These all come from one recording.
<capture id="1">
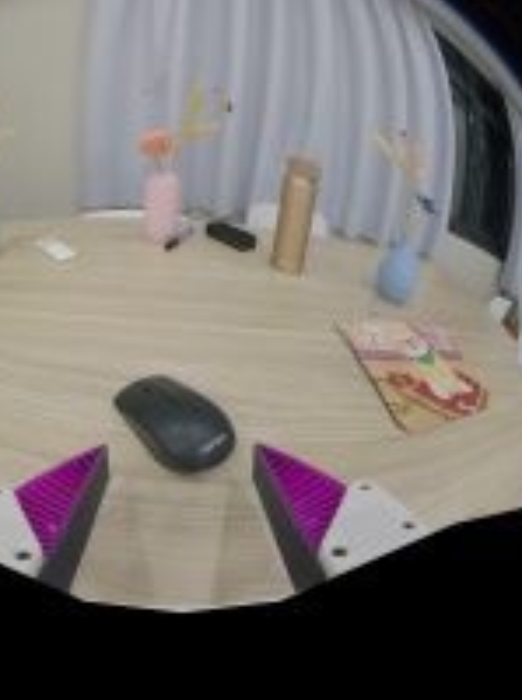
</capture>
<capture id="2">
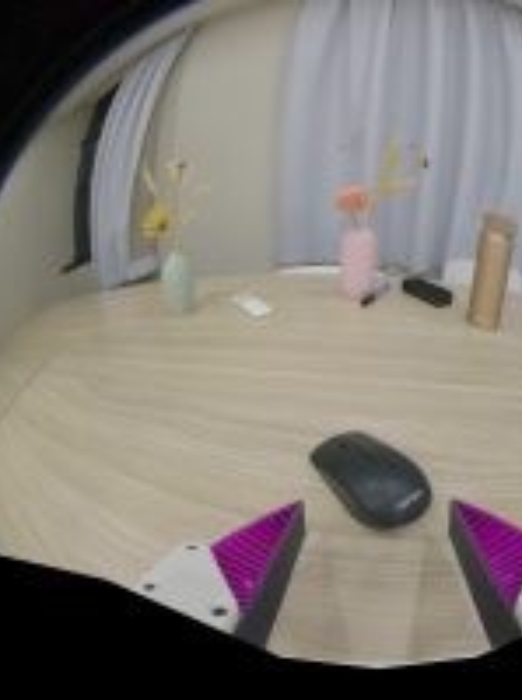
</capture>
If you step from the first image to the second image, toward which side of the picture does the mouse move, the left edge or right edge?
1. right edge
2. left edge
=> 1
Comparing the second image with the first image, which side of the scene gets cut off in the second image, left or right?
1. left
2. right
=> 2
